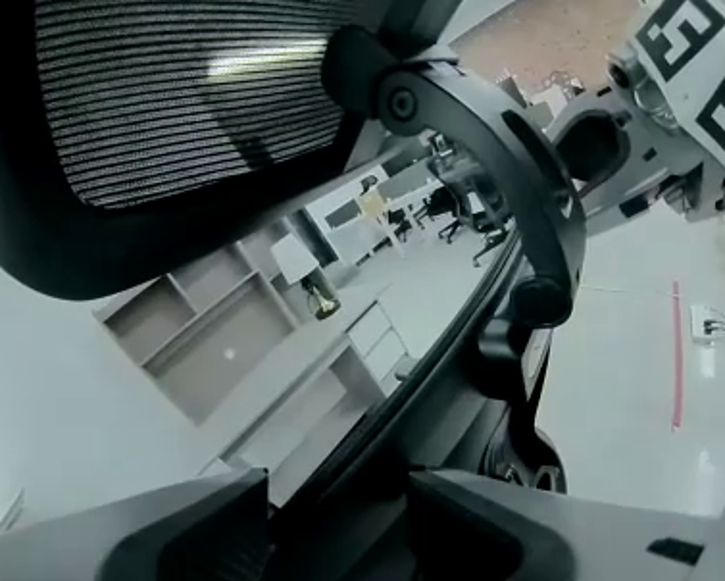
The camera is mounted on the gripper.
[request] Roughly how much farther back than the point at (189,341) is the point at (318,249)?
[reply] 370.7 cm
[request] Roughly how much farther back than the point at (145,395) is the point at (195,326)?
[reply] 21.2 cm
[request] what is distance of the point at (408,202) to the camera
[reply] 359.5 cm
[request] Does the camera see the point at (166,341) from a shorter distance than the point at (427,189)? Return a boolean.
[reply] True
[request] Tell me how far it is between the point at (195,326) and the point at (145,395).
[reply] 34.2 cm
